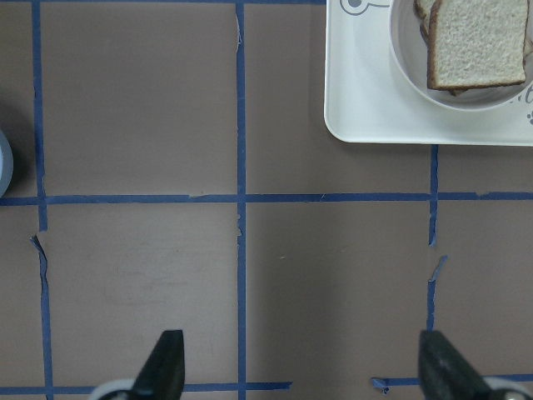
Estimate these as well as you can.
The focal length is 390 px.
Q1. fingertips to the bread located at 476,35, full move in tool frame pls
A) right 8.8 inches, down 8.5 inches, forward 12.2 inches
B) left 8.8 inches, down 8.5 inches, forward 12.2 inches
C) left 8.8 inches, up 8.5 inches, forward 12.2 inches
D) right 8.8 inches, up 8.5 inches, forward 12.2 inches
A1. D) right 8.8 inches, up 8.5 inches, forward 12.2 inches

